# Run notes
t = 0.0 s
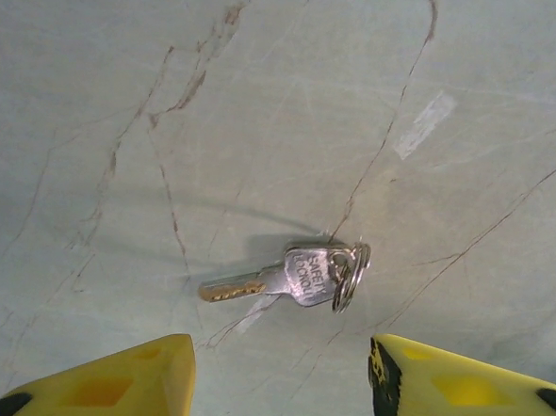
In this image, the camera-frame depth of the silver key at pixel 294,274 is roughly 12 cm.
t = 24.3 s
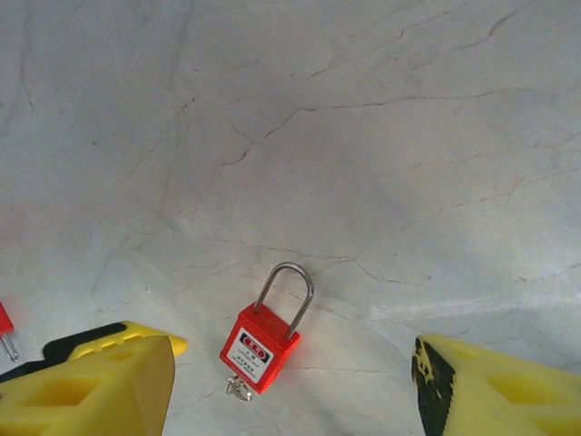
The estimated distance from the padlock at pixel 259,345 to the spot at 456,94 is 17 cm.
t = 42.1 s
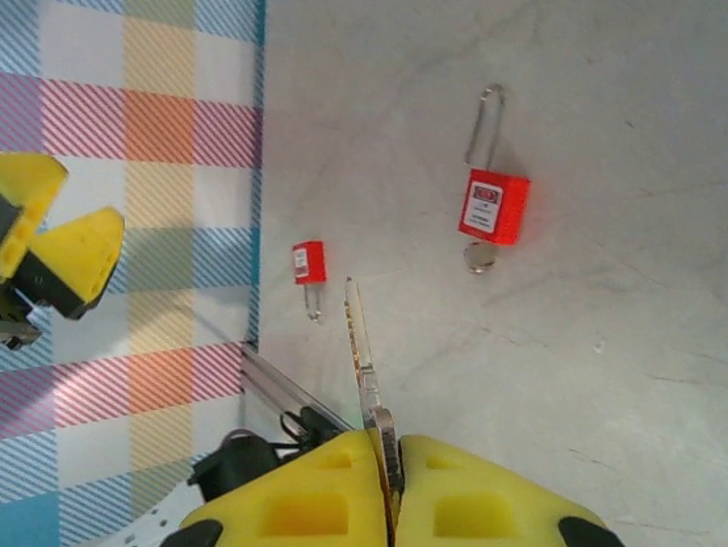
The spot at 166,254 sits 72 cm from the camera.
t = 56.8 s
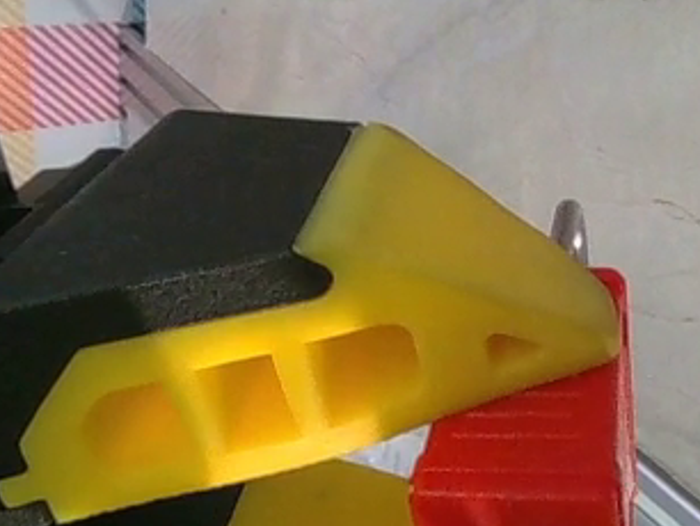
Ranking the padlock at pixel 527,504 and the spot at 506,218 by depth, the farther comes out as the spot at 506,218.
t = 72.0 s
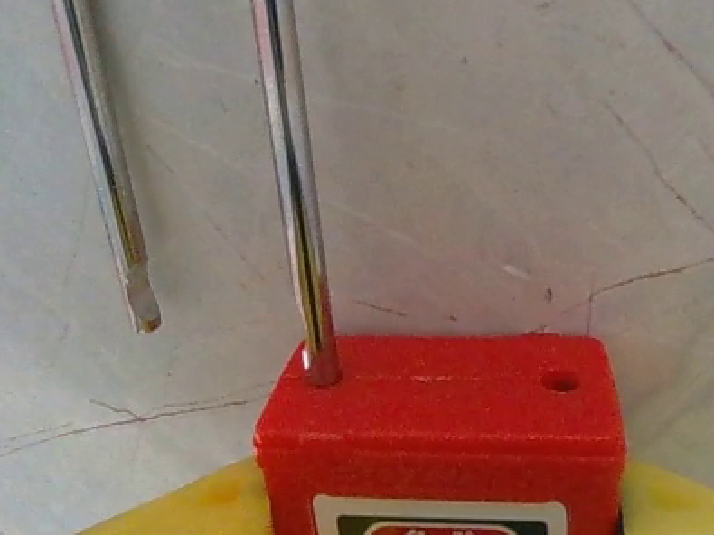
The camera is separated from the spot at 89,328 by 10 cm.
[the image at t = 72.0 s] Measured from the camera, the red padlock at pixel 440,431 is 7 cm away.
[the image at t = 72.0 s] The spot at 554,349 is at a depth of 8 cm.
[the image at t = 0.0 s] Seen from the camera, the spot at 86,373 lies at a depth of 7 cm.
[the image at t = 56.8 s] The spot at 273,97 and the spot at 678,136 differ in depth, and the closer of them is the spot at 678,136.
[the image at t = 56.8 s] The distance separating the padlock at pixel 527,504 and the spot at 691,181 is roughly 22 cm.
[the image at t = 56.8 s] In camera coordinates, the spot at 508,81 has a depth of 35 cm.
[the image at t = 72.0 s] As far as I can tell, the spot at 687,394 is 9 cm from the camera.
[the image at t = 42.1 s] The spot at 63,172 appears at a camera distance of 26 cm.
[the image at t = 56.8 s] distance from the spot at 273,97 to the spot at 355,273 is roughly 46 cm
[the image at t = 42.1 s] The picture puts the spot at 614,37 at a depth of 28 cm.
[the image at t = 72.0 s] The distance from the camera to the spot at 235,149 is 9 cm.
